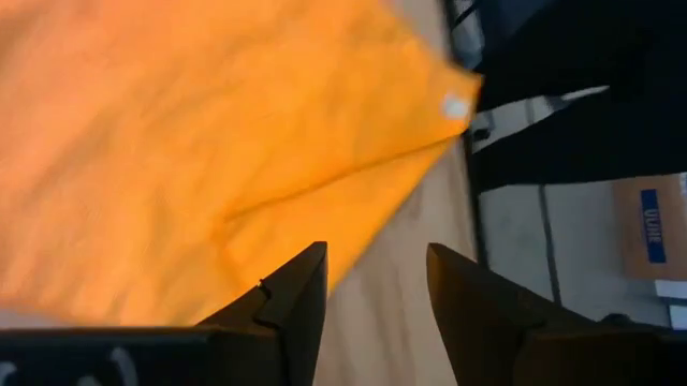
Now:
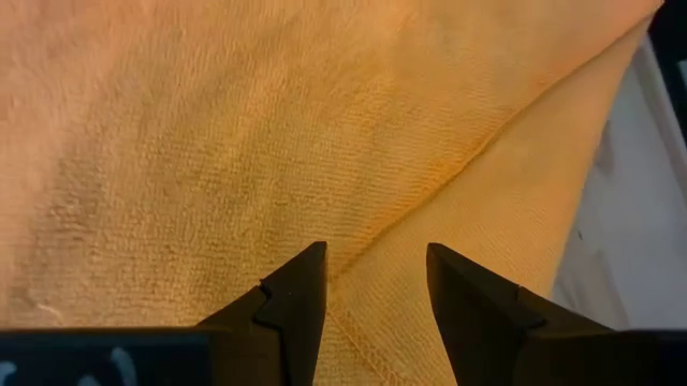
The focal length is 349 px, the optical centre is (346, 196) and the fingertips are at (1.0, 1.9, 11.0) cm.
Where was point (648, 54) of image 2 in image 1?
[455, 157]
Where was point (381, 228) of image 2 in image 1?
[259, 203]
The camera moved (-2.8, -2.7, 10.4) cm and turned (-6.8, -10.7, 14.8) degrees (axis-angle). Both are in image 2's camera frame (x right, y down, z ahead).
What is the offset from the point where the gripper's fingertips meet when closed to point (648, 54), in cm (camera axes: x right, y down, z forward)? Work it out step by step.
In image 1: (455, 157)
Lens distortion: small
Without the rotation = (455, 157) rotated by (6.8, 10.7, -14.8) degrees = (514, 71)
Disparity in x = 514 - 648 = -134 px
Pixels from centre = 514 - 346 = 168 px
Depth = (focal length * move right - pixels from centre * move ahead) / disparity = (349 * (-2.8) - 168 * 10.4) / (-134) = (-977.2 - 1747.2) / (-134) = -2724.4 / (-134) = 20.3 cm
Right of the camera: about 17.8 cm
Down from the camera: about -8.4 cm
Offset = (right, down, depth) - fingertips = (17.8, -8.4, 20.3) - (1.0, 1.9, 11.0) = (16.8, -10.3, 9.3) cm
Between the fingers? no
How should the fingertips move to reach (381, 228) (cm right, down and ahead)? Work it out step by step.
In image 1: (259, 203)
Lens distortion: small
Without the rotation = (259, 203) rotated by (6.8, 10.7, -14.8) degrees = (324, 175)
Disparity in x = 324 - 381 = -57 px
Pixels from centre = 324 - 346 = -22 px
Depth = (focal length * move right - pixels from centre * move ahead) / disparity = (349 * (-2.8) - (-22) * 10.4) / (-57) = (-977.2 - (-228.8)) / (-57) = -748.4 / (-57) = 13.1 cm
Right of the camera = (x - centre x) * depth / focal length = (381 - 346) * 13.1 / 349 = 1.3 cm
Down from the camera = (y - centre y) * depth / focal length = (228 - 196) * 13.1 / 349 = 1.2 cm
Offset = (right, down, depth) - fingertips = (1.3, 1.2, 13.1) - (1.0, 1.9, 11.0) = (0.3, -0.7, 2.1) cm
Between the fingers? no
